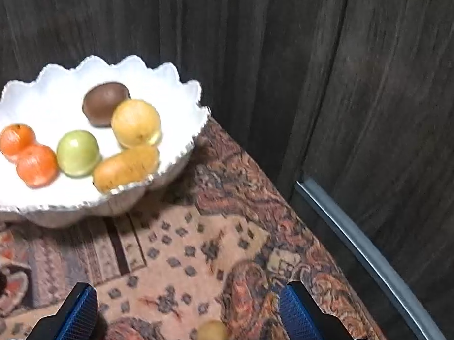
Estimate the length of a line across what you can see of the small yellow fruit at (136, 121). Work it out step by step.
True span ≈ 5.2 cm
Endpoints: (111, 125), (160, 119)
Apparent span = √((160 − 111)² + (125 − 119)²) = 49 px
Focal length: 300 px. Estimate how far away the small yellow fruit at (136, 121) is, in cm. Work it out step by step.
Depth = focal length × true span ÷ apparent span = 300 × 5.2 ÷ 49 = 31.8 cm
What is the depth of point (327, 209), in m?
0.376
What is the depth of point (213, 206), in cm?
27.0
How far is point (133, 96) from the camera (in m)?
0.377
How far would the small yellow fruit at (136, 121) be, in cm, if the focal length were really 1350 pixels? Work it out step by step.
Depth = focal length × true span ÷ apparent span = 1350 × 5.2 ÷ 49 = 143.3 cm
